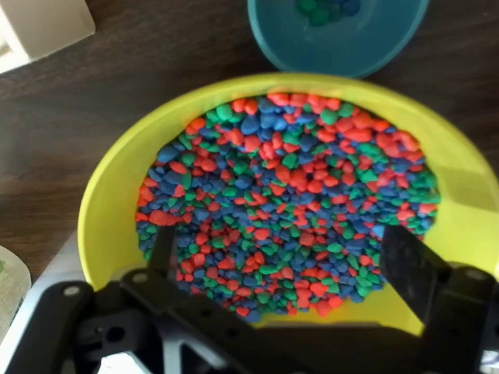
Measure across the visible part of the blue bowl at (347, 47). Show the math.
Real size ≈ 5.4 cm
Edges: (255, 38), (410, 38)
Size in the image = 410 - 255 = 155 px
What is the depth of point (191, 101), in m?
0.126
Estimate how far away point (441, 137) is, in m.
0.127
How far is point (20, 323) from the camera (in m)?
0.321
